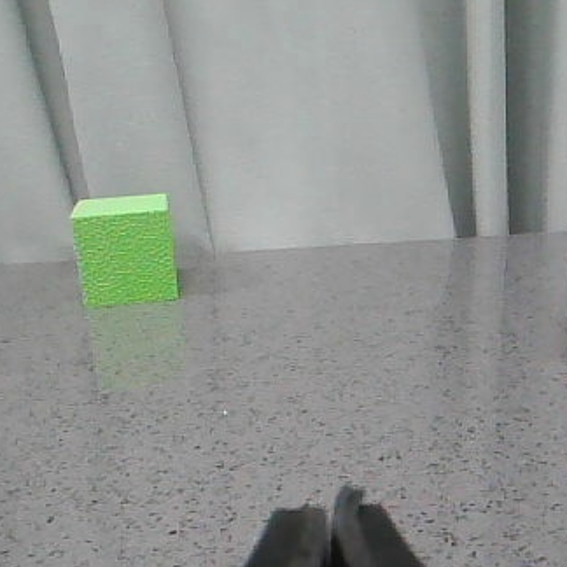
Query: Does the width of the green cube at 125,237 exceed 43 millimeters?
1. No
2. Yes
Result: 2.
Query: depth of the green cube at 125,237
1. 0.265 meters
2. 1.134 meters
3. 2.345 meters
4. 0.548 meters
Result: 4.
